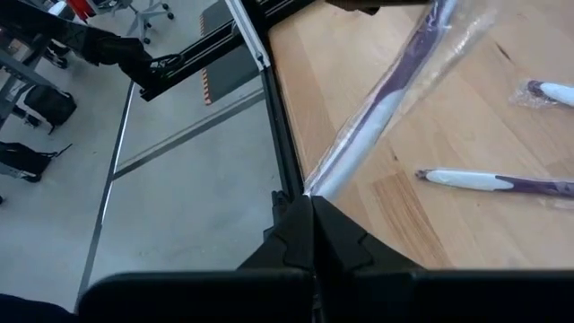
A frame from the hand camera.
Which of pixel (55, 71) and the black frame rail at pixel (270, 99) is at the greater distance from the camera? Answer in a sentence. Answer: Comparing how far pixel (55, 71) and the black frame rail at pixel (270, 99) are from the camera, the farther is pixel (55, 71).
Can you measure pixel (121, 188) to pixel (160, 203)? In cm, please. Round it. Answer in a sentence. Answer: A string stretched from pixel (121, 188) to pixel (160, 203) would measure 48cm.
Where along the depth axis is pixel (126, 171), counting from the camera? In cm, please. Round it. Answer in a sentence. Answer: The distance from the camera to pixel (126, 171) is 208cm.
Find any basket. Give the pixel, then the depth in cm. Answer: I'd need a view that shows the basket, and this one doesn't.
